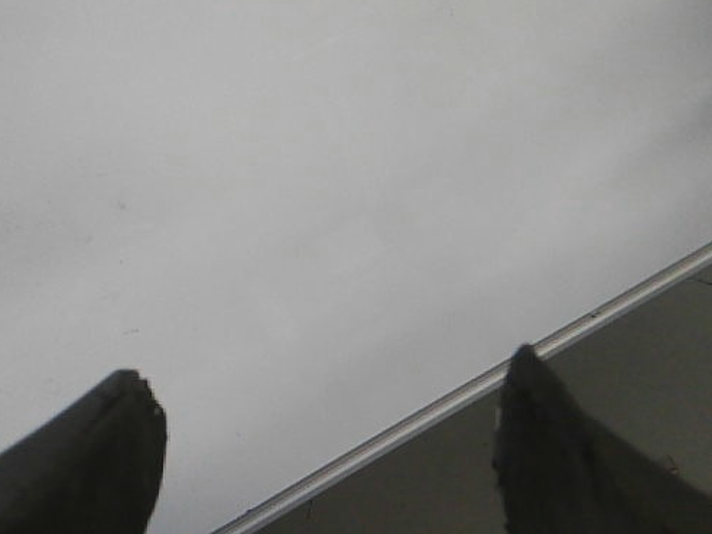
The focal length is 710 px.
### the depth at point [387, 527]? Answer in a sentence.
Its depth is about 1121 mm.

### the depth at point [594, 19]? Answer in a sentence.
Its depth is about 395 mm.

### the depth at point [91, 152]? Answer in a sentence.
Its depth is about 321 mm.

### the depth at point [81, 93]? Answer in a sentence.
Its depth is about 309 mm.

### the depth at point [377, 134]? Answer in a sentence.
Its depth is about 375 mm.

